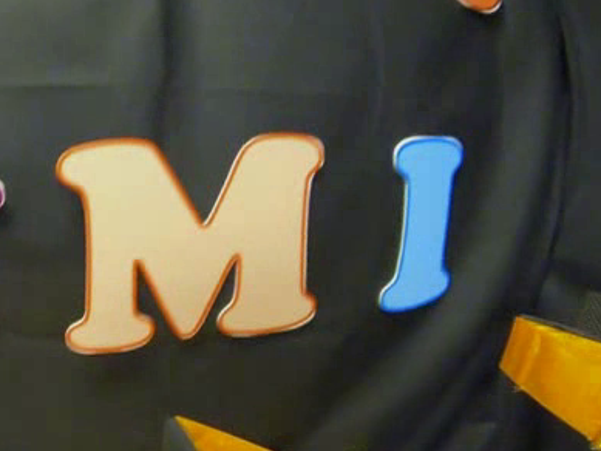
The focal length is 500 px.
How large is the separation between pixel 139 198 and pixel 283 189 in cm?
18.7

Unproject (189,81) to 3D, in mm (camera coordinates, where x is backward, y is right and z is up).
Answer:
(-578, -127, 201)

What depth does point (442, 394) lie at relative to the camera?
853mm

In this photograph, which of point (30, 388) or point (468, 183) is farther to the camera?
point (468, 183)

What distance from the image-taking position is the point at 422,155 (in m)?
0.748

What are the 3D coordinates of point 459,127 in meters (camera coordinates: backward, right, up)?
(-0.787, 0.280, 0.168)

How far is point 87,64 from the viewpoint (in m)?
0.524

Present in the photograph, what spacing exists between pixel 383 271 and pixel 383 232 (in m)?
0.064

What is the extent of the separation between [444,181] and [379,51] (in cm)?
24.0

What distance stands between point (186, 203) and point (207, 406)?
1.102 feet

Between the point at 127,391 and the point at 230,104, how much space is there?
45.4cm

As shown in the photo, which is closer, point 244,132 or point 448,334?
point 244,132

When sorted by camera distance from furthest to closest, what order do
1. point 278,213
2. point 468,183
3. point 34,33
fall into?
point 468,183, point 278,213, point 34,33

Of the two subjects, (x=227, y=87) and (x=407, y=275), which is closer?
(x=227, y=87)

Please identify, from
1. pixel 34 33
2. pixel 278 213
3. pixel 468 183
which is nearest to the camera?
pixel 34 33

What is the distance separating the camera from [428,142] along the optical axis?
2.468ft

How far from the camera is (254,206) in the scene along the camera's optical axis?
625 millimetres

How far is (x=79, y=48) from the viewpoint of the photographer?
1.700ft

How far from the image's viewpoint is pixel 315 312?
70.2cm

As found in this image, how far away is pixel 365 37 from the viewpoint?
0.686 meters

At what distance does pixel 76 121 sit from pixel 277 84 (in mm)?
265

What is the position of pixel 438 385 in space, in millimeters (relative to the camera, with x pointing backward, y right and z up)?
(-843, 279, -307)

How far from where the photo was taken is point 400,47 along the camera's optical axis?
717 millimetres
